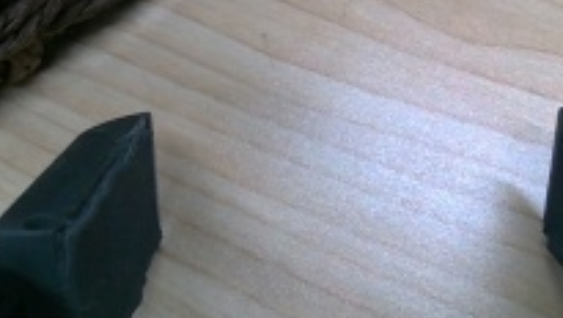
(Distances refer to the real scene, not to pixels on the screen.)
How far are the point at (435,4) and the point at (487,94) from each other?
~1.0 inches
The point at (319,12) — depth?
~5.2 inches
How far into the scene is the point at (451,34), counting from the camera?
~5.1 inches
What is the Euclidean distance between the point at (451,34) and the point at (221,149)?
~2.2 inches
How far from the camera would you say the point at (509,171) is?
~4.5 inches
How much is the distance from the point at (319,12) to the point at (509,171)?
~2.1 inches
Tell me the distance between the camera and the point at (435,4).
~5.2 inches
